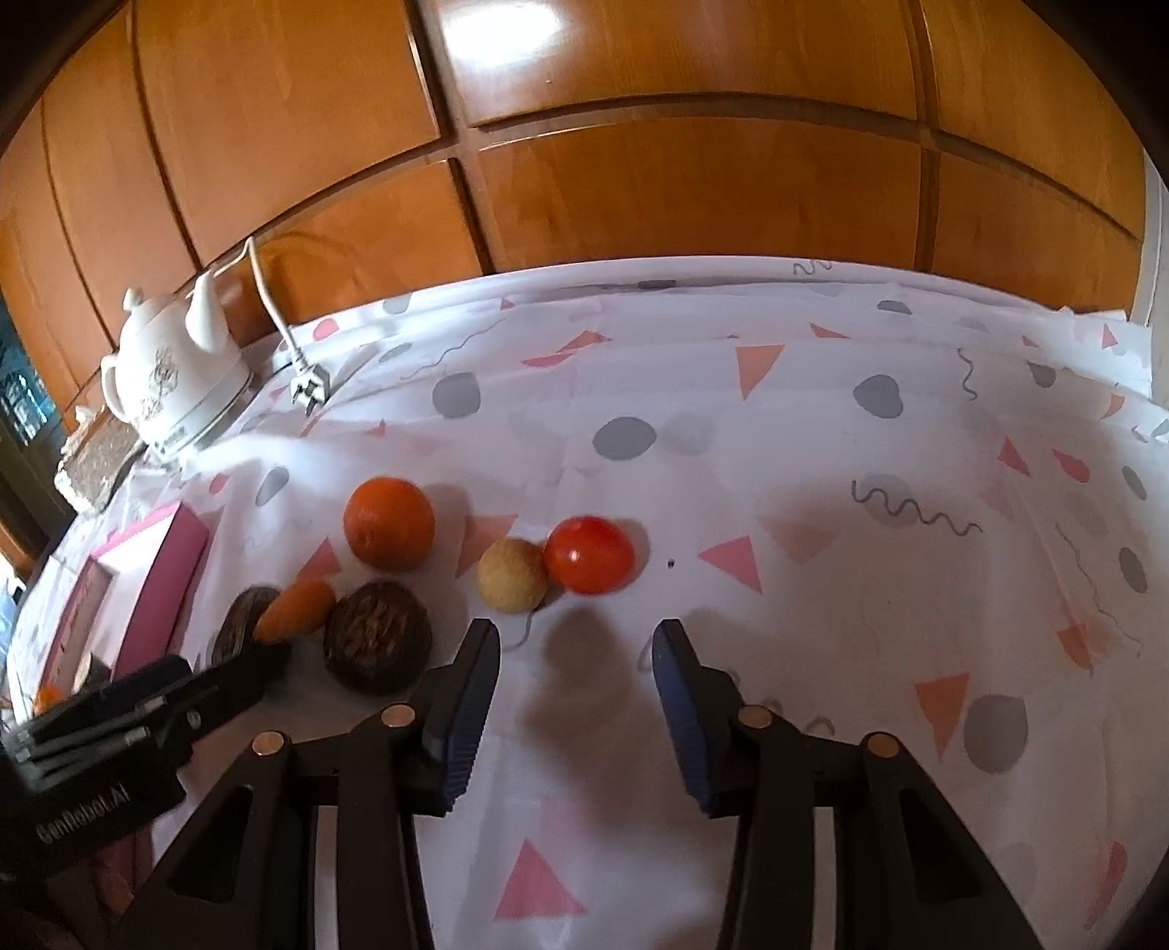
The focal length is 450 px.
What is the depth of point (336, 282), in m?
0.367
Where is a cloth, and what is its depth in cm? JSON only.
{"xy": [890, 492], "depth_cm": 16.1}
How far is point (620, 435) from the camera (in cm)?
21.3
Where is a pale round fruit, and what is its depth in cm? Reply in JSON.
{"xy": [513, 579], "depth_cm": 14.8}
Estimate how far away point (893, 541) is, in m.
0.146
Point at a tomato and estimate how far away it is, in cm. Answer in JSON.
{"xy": [590, 555], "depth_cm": 14.9}
